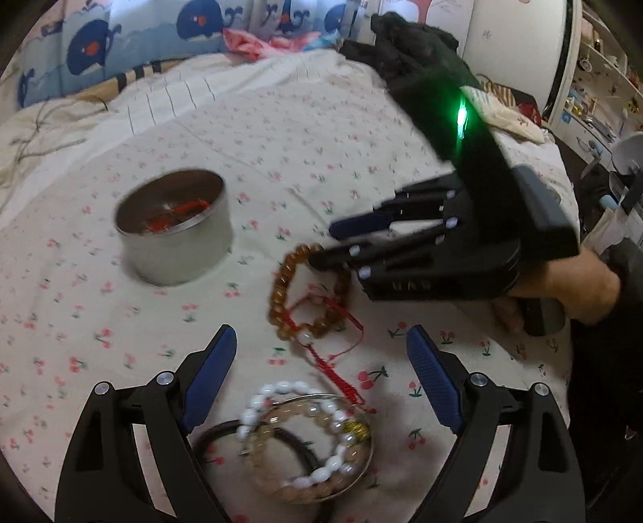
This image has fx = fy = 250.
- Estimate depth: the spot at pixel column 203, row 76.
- It's 48.4 centimeters away.
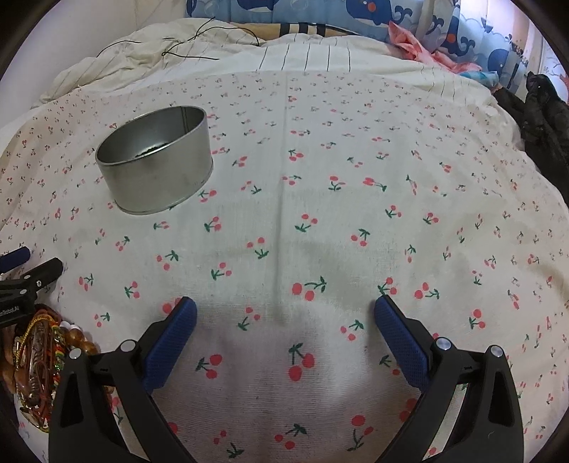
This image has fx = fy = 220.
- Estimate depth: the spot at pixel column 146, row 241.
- It's 12.5 centimeters away.
